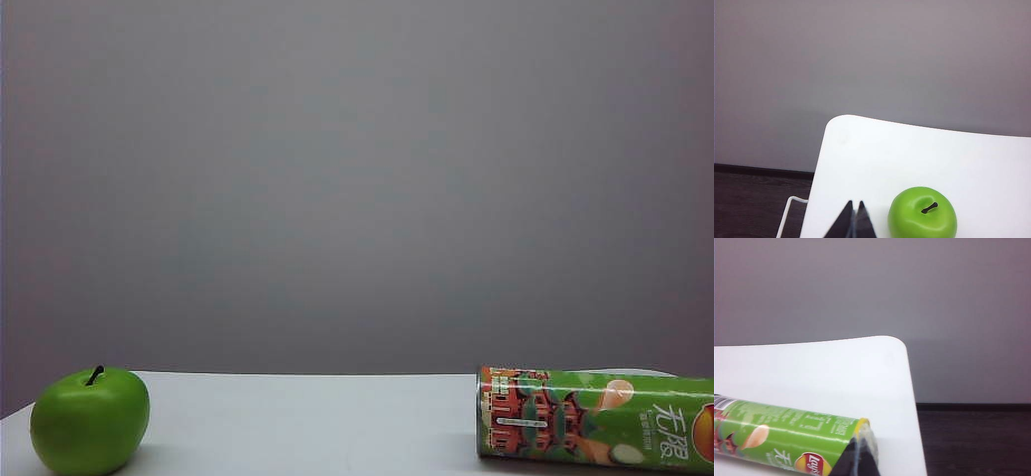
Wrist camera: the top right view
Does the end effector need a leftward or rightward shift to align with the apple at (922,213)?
Right.
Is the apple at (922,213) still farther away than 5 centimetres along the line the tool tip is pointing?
Yes.
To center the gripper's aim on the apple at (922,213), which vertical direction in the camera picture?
Down.
